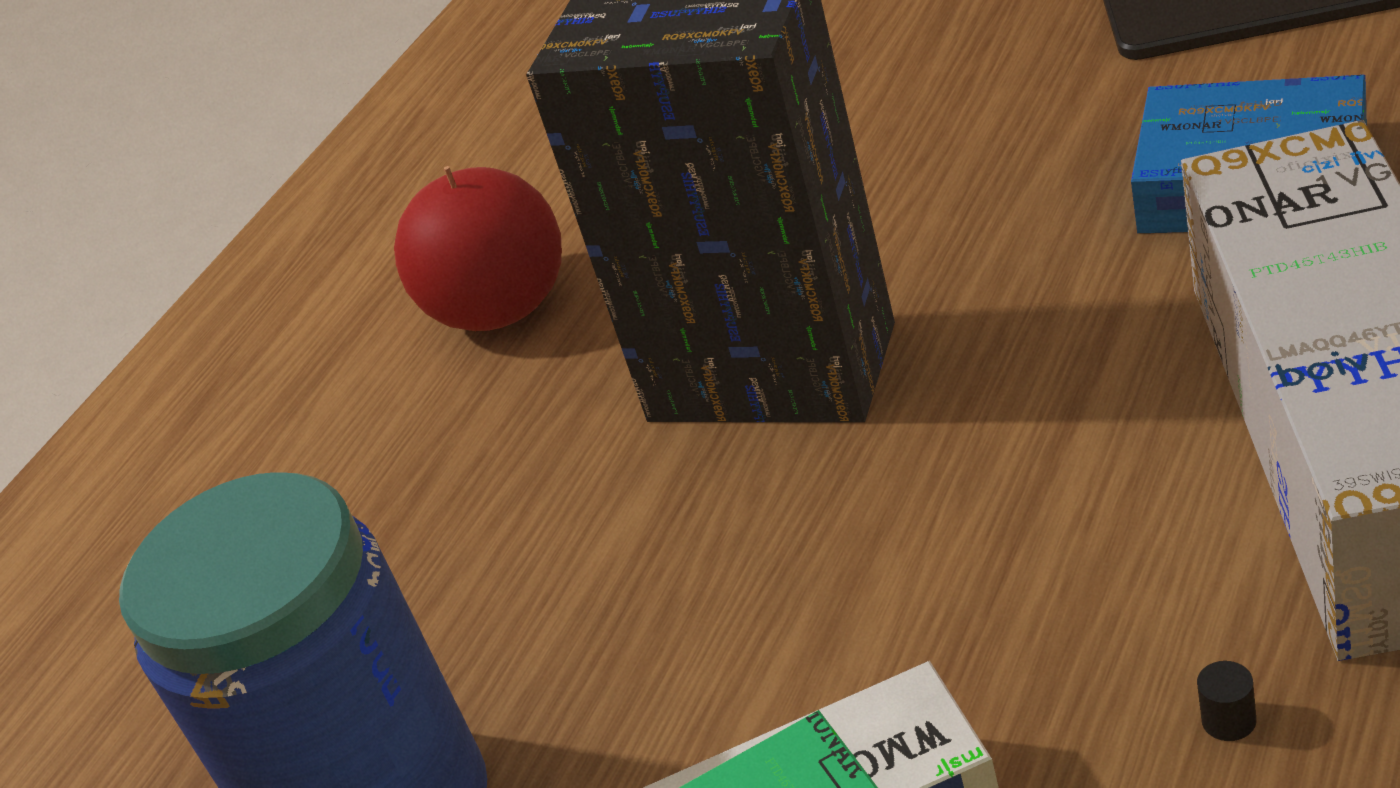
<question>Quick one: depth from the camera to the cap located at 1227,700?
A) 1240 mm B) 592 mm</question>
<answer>B</answer>
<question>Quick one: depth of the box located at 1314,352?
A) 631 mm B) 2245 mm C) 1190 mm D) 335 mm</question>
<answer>A</answer>
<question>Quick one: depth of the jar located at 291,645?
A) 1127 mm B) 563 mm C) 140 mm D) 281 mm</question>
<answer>B</answer>
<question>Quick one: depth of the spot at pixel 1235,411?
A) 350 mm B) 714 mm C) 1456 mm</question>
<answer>B</answer>
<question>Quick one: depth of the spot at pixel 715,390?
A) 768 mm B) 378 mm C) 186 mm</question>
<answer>A</answer>
